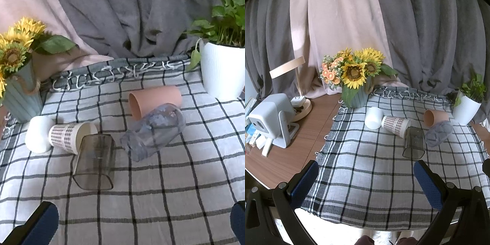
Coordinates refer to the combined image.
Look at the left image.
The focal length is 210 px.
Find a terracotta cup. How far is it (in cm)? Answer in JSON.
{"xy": [153, 100], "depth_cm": 42.6}
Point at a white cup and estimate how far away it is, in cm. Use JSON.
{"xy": [38, 130], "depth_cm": 41.2}
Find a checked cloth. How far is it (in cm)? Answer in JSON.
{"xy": [175, 215], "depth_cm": 31.9}
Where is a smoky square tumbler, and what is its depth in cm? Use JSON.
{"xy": [95, 162], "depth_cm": 34.4}
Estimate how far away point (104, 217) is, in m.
0.329
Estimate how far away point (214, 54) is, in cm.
40.5
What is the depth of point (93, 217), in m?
0.330
